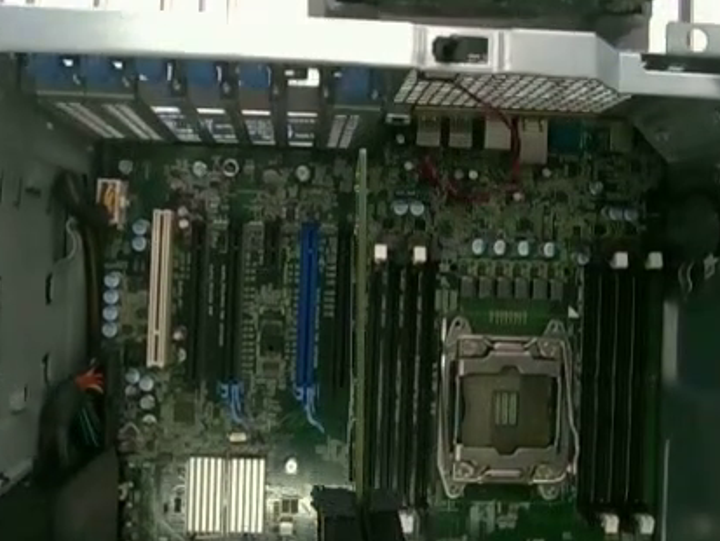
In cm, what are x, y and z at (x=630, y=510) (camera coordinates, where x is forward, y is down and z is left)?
(39.8, 13.6, -15.3)

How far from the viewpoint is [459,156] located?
0.396 m

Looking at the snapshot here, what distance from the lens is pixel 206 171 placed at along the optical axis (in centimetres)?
38.4

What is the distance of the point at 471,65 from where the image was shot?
0.247 m

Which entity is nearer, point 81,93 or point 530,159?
point 81,93

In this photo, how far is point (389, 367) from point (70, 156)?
20.5cm

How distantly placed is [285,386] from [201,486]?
7.1 cm

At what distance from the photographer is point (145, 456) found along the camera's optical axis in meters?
0.380

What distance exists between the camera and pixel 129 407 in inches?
14.93

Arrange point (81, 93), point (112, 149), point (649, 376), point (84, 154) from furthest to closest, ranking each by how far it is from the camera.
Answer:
1. point (649, 376)
2. point (112, 149)
3. point (84, 154)
4. point (81, 93)

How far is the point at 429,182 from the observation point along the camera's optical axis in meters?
0.395

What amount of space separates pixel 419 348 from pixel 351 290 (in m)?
0.051

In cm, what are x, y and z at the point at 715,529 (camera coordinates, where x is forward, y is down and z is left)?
(35.6, 13.0, -17.9)

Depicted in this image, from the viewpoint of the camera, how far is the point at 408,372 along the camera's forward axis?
393 millimetres

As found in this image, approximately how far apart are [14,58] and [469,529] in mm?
335

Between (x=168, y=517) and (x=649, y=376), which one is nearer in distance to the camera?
(x=168, y=517)

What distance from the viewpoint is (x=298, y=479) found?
38.9cm

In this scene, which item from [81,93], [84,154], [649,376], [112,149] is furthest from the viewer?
[649,376]

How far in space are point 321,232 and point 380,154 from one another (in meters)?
0.056

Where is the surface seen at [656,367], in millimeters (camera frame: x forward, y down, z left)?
(408, 56, -172)

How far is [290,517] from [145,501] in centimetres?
8.2

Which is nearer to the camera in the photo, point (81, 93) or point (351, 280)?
point (81, 93)

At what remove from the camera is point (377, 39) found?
0.243 meters
